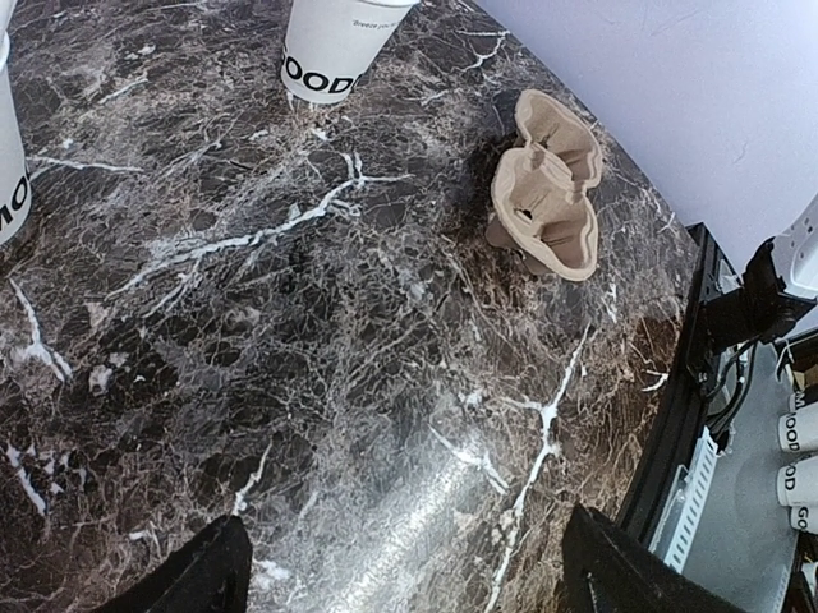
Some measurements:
Along the approach axis only, how far from the fingertips to the cup seen at (336,37), in inches?
Roughly 9.3 inches ahead of the tips.
What left-right and up-down translation of the end effector aligns it with the cup seen at (336,37), leaving depth alone, in inches?
Jog 1.7 inches to the left and 5.8 inches up.
